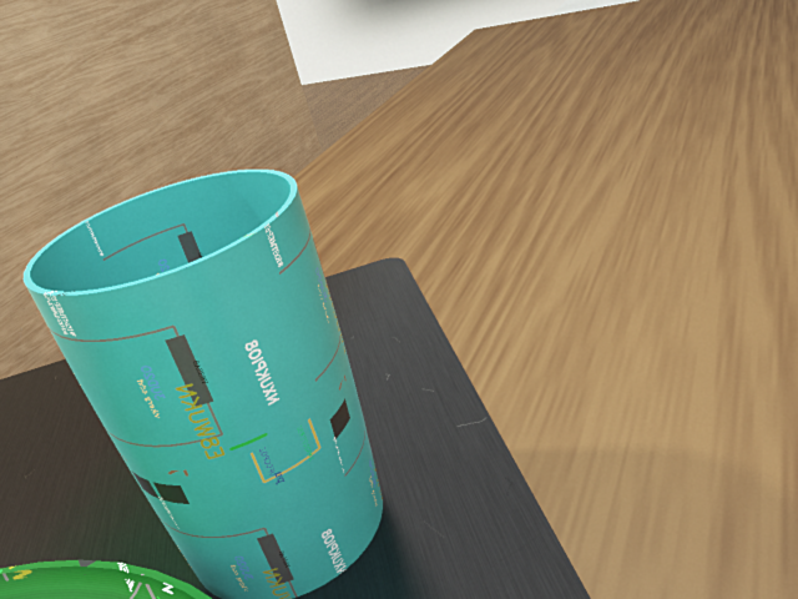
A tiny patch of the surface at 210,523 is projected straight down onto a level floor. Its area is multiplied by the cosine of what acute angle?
87 deg.
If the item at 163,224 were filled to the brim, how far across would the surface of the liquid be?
3.1 inches.
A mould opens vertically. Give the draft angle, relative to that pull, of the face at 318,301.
1 deg.
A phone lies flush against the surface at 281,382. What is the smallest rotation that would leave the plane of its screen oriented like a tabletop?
88 deg.
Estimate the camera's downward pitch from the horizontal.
27 deg.
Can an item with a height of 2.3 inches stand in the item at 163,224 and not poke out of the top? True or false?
True.
